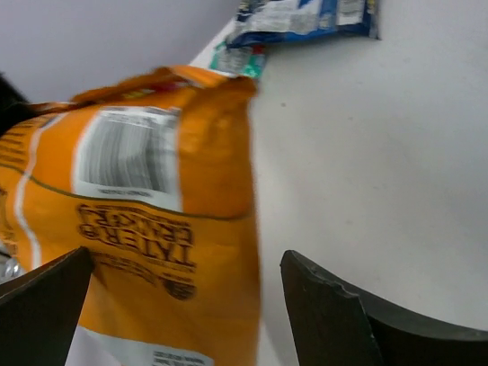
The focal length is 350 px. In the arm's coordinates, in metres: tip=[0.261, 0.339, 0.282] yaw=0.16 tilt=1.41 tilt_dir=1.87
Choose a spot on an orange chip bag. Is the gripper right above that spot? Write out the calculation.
Orange chip bag: at (131, 171)
Spot straight below the gripper: (377, 331)
Gap right in the image ≈ 0.013 m (measured in the arm's xy plane; from this camera angle, the point appears left of the landing spot)
Gap up in the image ≈ 0.016 m
Image right, in the arm's axes = (cos(yaw), sin(yaw)) = (cos(0.16), sin(0.16)) = (0.987, 0.159)
Image up, in the arm's axes = (-sin(yaw), cos(yaw)) = (-0.159, 0.987)
Move = gap right × image right + gap up × image up = 0.013 × (0.987, 0.159) + 0.016 × (-0.159, 0.987) = (0.010, 0.018) m
Goal = tip + move = (0.261, 0.339) + (0.010, 0.018) = (0.271, 0.357) m
Length of the move = √(0.010² + 0.018²) = 0.021 m
Lined up (within 0.02 m)? 0.021 ≥ 0.02, so no
